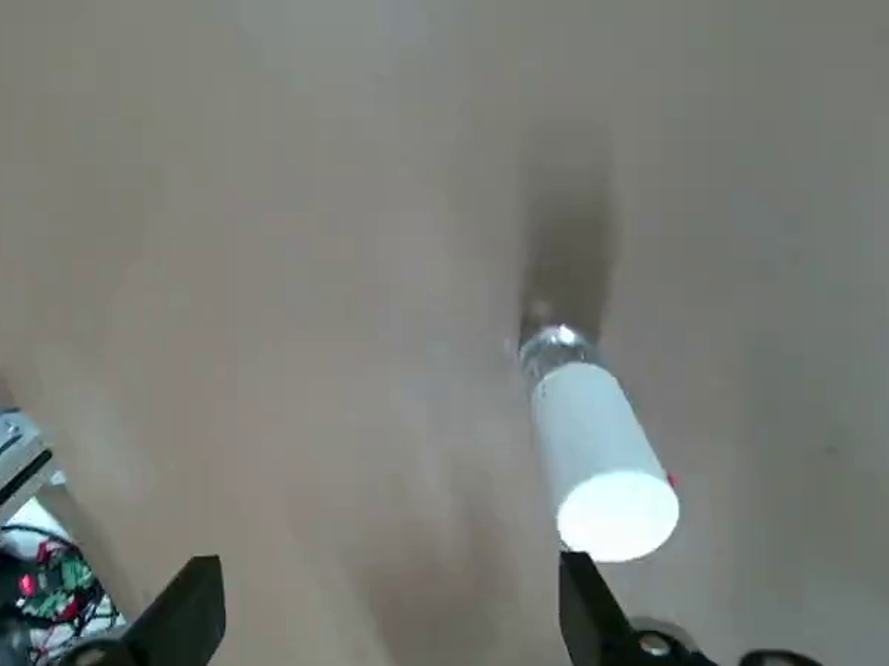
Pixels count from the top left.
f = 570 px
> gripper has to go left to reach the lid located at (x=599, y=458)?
No
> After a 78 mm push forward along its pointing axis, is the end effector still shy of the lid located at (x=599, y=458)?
Yes
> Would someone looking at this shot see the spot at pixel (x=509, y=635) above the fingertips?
No
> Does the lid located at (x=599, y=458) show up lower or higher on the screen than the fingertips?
Higher
